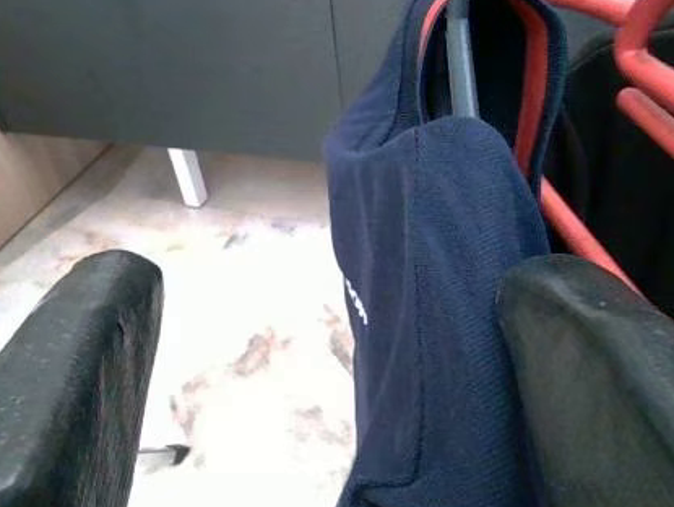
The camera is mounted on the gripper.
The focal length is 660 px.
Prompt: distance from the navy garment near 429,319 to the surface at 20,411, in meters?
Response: 0.072 meters

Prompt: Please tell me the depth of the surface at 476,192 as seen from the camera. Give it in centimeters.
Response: 11.6 centimeters

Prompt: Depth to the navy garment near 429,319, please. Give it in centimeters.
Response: 11.5 centimeters

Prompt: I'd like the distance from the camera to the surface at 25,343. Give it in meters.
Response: 0.068 meters

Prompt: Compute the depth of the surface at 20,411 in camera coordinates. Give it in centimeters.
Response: 5.9 centimeters

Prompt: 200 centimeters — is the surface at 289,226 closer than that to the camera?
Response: Yes

